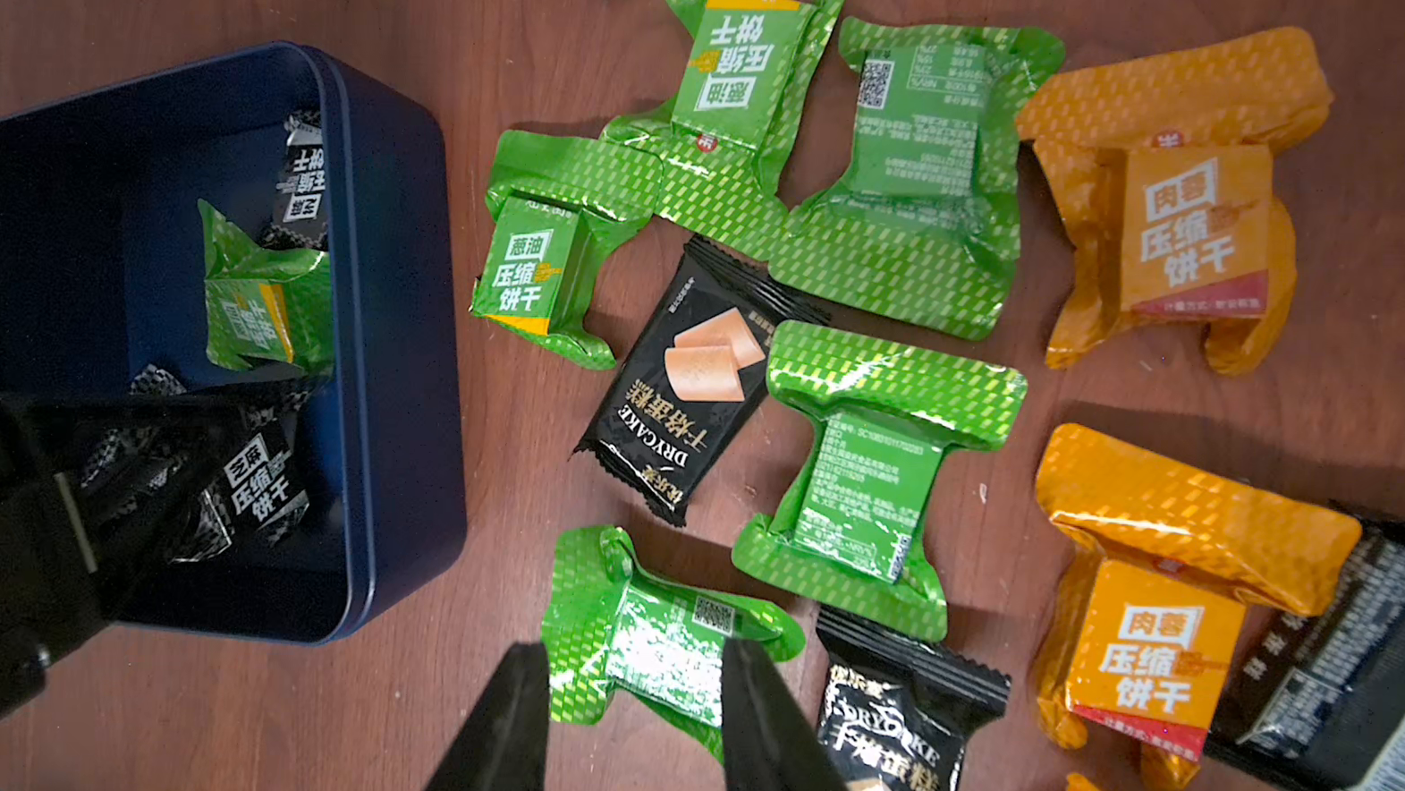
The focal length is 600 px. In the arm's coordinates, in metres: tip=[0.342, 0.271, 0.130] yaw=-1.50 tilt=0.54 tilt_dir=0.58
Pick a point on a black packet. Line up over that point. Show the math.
Black packet: pixel (658, 438)
Where the gripper would land: (744, 502)
Gap right in the image ≈ -0.027 m
Gap up in the image ≈ 0.022 m
Image right, in the arm's axes = (cos(yaw), sin(yaw)) = (cos(-1.50), sin(-1.50)) = (0.071, -0.997)
Image up, in the arm's axes = (-sin(yaw), cos(yaw)) = (0.997, 0.071)
Move = gap right · image right + gap up · image up = -0.027 · (0.071, -0.997) + 0.022 · (0.997, 0.071) = (0.020, 0.028) m
Target = tip + move = (0.342, 0.271) + (0.020, 0.028) = (0.362, 0.299) m
Distance to move = √(0.020² + 0.028²) = 0.034 m
Lined up before the move (within 0.02 m)? 0.034 ≥ 0.02, so no
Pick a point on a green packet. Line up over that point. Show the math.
Green packet: pixel (896, 404)
Where the gripper would land: (744, 502)
Gap right in the image ≈ 0.047 m
Gap up in the image ≈ 0.035 m
Image right, in the arm's axes = (cos(yaw), sin(yaw)) = (cos(-1.50), sin(-1.50)) = (0.071, -0.997)
Image up, in the arm's axes = (-sin(yaw), cos(yaw)) = (0.997, 0.071)
Move = gap right · image right + gap up · image up = 0.047 · (0.071, -0.997) + 0.035 · (0.997, 0.071) = (0.038, -0.044) m
Target = tip + move = (0.342, 0.271) + (0.038, -0.044) = (0.380, 0.227) m
Distance to move = √(0.038² + (-0.044)²) = 0.058 m
Lined up before the move (within 0.02 m)? 0.058 ≥ 0.02, so no
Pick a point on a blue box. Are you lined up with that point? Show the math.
Blue box: pixel (91, 174)
Where the gripper would land: (744, 502)
Gap right in the image ≈ -0.306 m
Gap up in the image ≈ 0.122 m
Image right, in the arm's axes = (cos(yaw), sin(yaw)) = (cos(-1.50), sin(-1.50)) = (0.071, -0.997)
Image up, in the arm's axes = (-sin(yaw), cos(yaw)) = (0.997, 0.071)
Move = gap right · image right + gap up · image up = -0.306 · (0.071, -0.997) + 0.122 · (0.997, 0.071) = (0.100, 0.314) m
Target = tip + move = (0.342, 0.271) + (0.100, 0.314) = (0.442, 0.585) m
Distance to move = √(0.100² + 0.314²) = 0.330 m
Lined up (within 0.02 m)? 0.330 ≥ 0.02, so no
